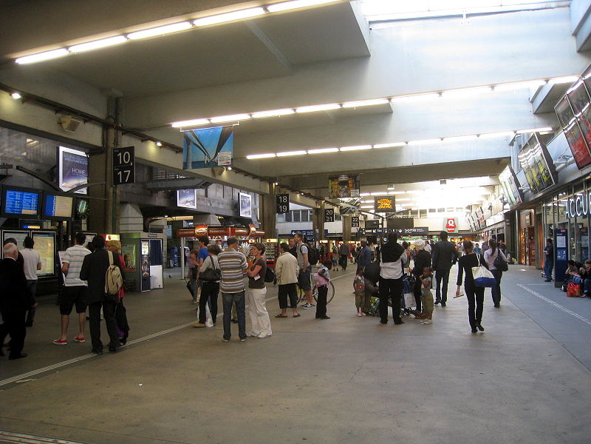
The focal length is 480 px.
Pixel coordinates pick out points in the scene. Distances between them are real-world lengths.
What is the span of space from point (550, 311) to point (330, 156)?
14.5m

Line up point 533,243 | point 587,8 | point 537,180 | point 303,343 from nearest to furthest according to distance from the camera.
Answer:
point 303,343 → point 587,8 → point 537,180 → point 533,243

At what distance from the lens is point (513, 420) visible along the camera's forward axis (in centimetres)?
411

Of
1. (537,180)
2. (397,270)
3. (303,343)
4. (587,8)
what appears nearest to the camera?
(303,343)

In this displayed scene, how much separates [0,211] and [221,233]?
10699 mm

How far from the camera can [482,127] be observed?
680 inches

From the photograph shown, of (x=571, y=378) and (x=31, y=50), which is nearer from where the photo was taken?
(x=571, y=378)

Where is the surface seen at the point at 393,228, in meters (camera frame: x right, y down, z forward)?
(10.50, 0.67, 51.50)

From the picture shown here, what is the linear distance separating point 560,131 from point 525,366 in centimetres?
1308

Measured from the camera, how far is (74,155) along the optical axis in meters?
20.9

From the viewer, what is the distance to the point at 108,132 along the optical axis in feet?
50.4

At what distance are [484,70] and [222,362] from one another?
33.2ft

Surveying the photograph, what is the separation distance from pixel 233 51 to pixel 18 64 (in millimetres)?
4994

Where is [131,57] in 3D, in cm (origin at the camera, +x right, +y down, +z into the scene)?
(-441, -441, 1290)

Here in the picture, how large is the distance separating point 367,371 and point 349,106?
9.52 m

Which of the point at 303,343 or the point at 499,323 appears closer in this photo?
the point at 303,343

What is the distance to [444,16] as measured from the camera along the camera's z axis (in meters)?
13.2

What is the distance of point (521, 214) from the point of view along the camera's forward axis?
98.8 feet

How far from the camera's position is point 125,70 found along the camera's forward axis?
13.8 meters

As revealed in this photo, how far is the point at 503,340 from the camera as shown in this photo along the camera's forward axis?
24.5ft

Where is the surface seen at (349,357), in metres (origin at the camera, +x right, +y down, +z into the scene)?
(0.74, 1.84, 6.52)

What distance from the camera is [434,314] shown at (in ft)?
34.6

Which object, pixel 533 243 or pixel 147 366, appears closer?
pixel 147 366
